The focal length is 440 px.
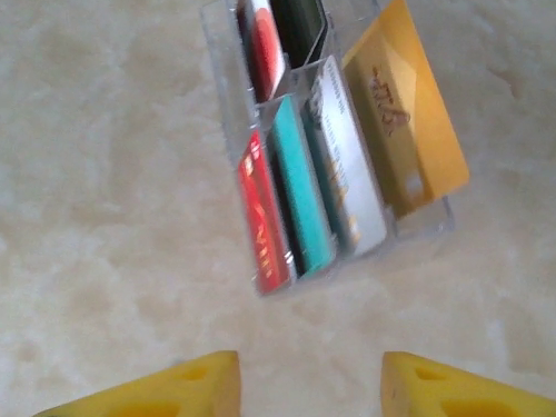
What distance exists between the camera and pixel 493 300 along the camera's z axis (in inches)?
9.38

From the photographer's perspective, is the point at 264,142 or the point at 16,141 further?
the point at 16,141

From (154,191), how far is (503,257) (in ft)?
0.738

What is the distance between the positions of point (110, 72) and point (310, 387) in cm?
26.5

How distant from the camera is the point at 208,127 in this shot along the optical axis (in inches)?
12.07

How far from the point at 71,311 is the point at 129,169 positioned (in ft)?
0.332

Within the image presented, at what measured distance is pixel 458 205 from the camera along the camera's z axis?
25.6 cm

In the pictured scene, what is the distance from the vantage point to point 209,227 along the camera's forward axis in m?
0.287

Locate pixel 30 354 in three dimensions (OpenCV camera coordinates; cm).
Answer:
(-15.9, 9.4, 29.2)

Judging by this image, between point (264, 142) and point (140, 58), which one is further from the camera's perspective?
point (140, 58)

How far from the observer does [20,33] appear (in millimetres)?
367

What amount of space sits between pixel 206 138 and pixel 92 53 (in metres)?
0.124

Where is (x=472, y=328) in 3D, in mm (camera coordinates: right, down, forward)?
(109, 67, 237)

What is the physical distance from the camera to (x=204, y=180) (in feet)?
0.973

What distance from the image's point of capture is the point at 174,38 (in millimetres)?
333

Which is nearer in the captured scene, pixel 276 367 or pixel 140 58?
pixel 276 367

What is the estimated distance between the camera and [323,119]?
0.201 m
